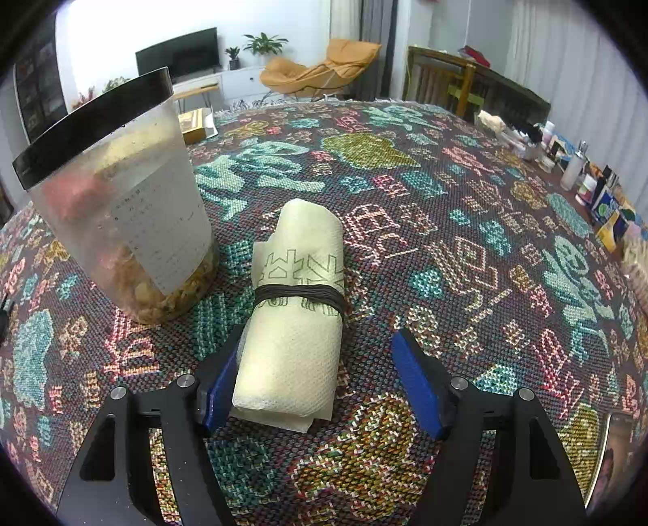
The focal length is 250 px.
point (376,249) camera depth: 6.3 inches
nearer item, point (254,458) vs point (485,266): Point (254,458)
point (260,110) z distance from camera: 13.6 inches
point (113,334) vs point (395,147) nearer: Point (113,334)
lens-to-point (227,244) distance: 6.3 inches
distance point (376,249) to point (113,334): 7.1 inches
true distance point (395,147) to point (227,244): 8.7 inches
